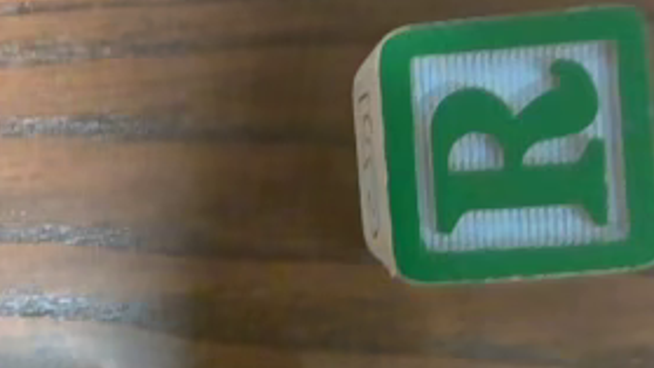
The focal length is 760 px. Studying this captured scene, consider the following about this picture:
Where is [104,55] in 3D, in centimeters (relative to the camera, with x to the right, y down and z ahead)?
(-3.6, -2.1, 11.9)

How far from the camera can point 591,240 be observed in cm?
9.4

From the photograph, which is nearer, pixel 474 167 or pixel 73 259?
pixel 474 167

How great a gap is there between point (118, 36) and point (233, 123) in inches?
0.92

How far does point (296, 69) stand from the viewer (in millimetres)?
121

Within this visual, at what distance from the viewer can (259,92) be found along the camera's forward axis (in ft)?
0.40

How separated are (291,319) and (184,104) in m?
0.04

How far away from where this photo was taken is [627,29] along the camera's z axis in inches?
3.68

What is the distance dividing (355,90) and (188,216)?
0.03 meters

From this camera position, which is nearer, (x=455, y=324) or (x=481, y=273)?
(x=481, y=273)

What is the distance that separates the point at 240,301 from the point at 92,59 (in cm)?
4.6

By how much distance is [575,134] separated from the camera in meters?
0.09

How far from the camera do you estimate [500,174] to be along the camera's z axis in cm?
9.3

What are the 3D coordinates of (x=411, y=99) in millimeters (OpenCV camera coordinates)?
(9, -10, 92)

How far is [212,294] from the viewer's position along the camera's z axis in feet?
0.40

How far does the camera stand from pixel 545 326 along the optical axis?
124 mm

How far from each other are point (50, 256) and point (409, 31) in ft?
0.22

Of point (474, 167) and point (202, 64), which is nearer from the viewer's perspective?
point (474, 167)

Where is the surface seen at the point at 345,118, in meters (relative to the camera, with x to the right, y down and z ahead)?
(0.002, -0.010, 0.122)

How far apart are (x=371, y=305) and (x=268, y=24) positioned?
4.7 centimetres

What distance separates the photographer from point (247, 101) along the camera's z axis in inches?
4.76
